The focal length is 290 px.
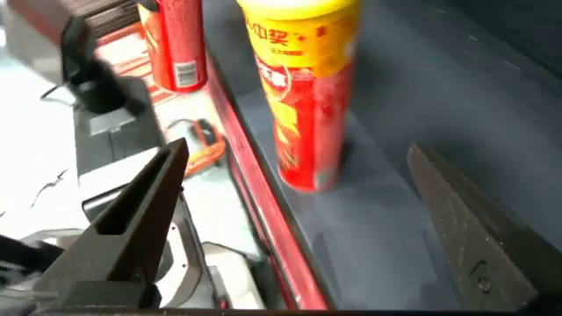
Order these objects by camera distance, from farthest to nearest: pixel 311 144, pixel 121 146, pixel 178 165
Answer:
1. pixel 121 146
2. pixel 311 144
3. pixel 178 165

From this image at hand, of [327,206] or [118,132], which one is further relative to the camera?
[118,132]

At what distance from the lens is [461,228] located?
8.7cm

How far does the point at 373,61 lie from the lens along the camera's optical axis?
409mm

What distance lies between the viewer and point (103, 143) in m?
0.508

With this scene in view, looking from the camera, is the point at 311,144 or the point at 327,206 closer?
the point at 311,144

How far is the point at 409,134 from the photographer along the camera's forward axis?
33.8 centimetres

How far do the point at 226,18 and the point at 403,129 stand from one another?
34.6cm

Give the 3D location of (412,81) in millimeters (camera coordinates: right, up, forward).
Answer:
(173, 98, 381)

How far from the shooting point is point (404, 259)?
27.0cm

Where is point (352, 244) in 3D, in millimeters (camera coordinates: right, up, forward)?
(70, -85, 281)

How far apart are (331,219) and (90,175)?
403 mm

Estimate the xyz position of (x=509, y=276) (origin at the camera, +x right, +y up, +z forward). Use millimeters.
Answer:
(55, -29, 69)

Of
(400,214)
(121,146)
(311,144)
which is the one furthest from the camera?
(121,146)

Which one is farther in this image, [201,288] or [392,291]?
[201,288]

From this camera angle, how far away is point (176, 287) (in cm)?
38.3

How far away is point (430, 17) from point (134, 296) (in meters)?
0.471

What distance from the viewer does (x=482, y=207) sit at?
0.083 meters

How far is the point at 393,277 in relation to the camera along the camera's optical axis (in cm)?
26.3

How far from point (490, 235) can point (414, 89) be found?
33.7 centimetres

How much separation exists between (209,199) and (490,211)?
4.186 feet

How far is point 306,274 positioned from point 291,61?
20.1 centimetres

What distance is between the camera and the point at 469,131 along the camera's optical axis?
1.088 feet
